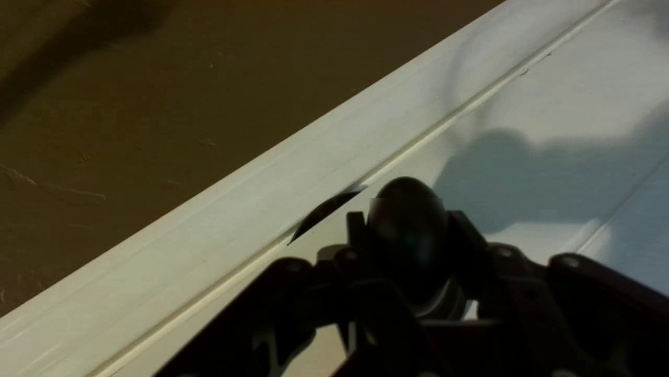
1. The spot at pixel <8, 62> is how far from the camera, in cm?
34.2
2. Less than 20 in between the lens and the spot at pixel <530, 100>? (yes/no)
Yes.
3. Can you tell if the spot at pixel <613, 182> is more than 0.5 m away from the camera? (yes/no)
No.
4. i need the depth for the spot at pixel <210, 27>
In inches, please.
14.0
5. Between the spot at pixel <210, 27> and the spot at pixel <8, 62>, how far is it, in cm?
18.0
